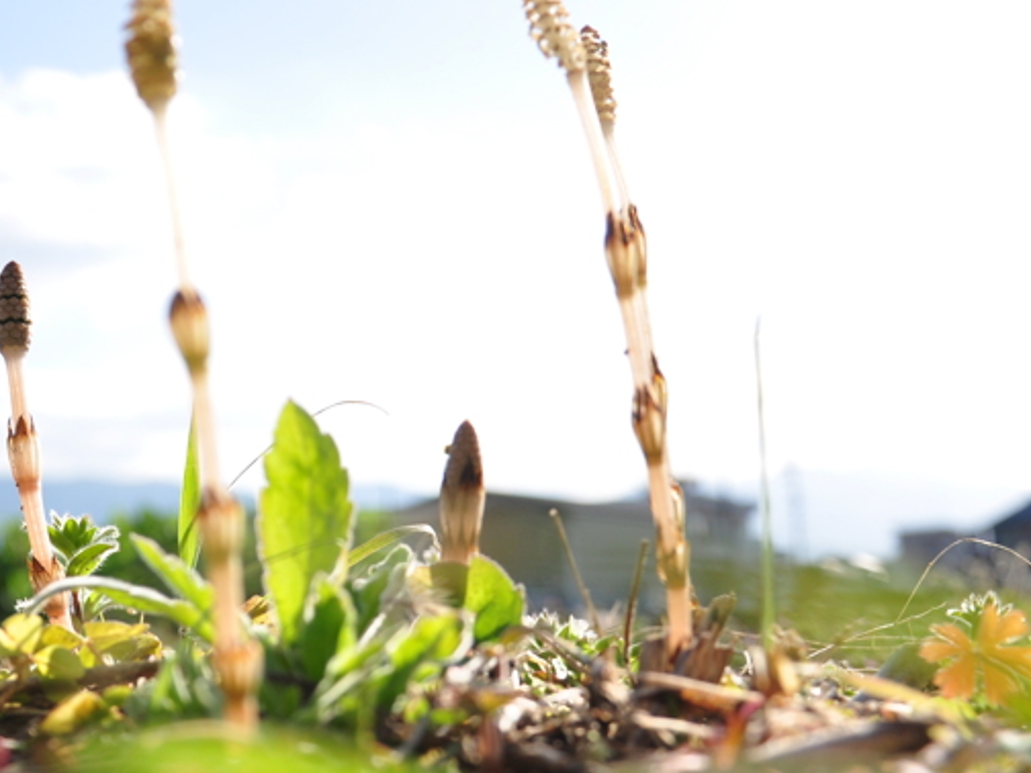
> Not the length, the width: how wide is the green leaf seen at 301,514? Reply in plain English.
0.016 m wide.
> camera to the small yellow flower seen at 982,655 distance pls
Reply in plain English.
Roughly 0.285 m.
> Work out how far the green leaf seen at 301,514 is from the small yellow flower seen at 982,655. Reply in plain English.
Looks like 0.120 m.
